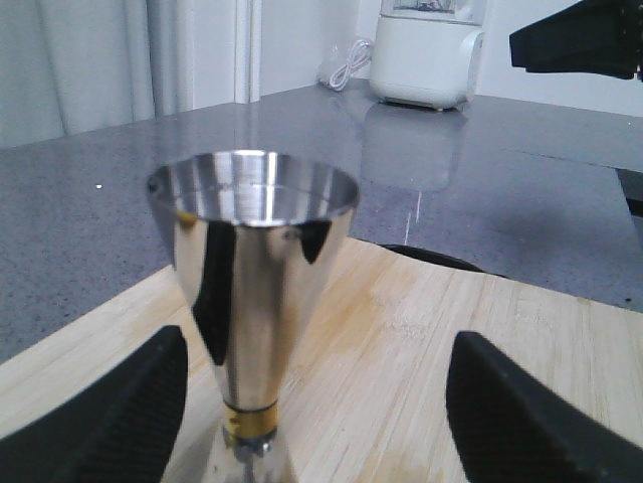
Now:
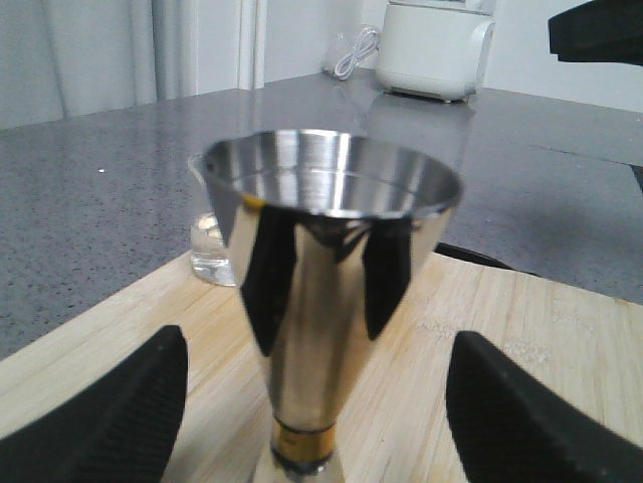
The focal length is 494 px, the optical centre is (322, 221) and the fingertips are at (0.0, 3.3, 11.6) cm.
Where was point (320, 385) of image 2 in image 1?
[258, 371]
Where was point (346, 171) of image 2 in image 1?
[275, 185]
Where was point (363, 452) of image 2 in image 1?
[324, 440]
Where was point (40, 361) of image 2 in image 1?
[33, 366]
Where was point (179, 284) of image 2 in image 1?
[165, 292]
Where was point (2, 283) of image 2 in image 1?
[3, 295]
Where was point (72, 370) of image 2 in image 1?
[63, 373]
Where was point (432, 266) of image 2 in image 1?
[406, 270]
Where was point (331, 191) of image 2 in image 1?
[263, 203]
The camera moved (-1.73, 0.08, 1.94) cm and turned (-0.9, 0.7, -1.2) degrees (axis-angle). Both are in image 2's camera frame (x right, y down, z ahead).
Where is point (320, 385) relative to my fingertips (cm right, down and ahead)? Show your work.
Same point in image 1: (258, 371)
Lens distortion: small
Corrected for the turn = (258, 371) rotated by (0.9, -0.7, 1.2) degrees = (249, 361)
Disparity in x = 249 - 320 = -71 px
Pixels from centre = 249 - 322 = -73 px
Depth = (focal length · move right - pixels from centre · move ahead) / disparity = (494 · (-1.73) - (-73) · 1.94) / (-71) = (-854.62 - (-141.62)) / (-71) = -713 / (-71) = 10.0 cm
Right of the camera = (x - centre x) · depth / focal length = (320 - 322) · 10.0 / 494 = 0.0 cm
Down from the camera = (y - centre y) · depth / focal length = (385 - 221) · 10.0 / 494 = 3.3 cm
Offset = (right, down, depth) - fingertips = (0.0, 3.3, 10.0) - (0.0, 3.3, 11.6) = (0.0, 0.0, -1.6) cm
Between the fingers? yes
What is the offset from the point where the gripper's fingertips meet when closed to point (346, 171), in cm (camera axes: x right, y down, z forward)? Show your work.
Same point in image 1: (275, 185)
Lens distortion: small
Corrected for the turn = (275, 185) rotated by (0.9, -0.7, 1.2) degrees = (270, 176)
Disparity in x = 270 - 346 = -76 px
Pixels from centre = 270 - 322 = -52 px
Depth = (focal length · move right - pixels from centre · move ahead) / disparity = (494 · (-1.73) - (-52) · 1.94) / (-76) = (-854.62 - (-100.88)) / (-76) = -753.74 / (-76) = 9.9 cm
Right of the camera = (x - centre x) · depth / focal length = (346 - 322) · 9.9 / 494 = 0.5 cm
Down from the camera = (y - centre y) · depth / focal length = (171 - 221) · 9.9 / 494 = -1.0 cm
Offset = (right, down, depth) - fingertips = (0.5, -1.0, 9.9) - (0.0, 3.3, 11.6) = (0.5, -4.3, -1.7) cm
Between the fingers? no
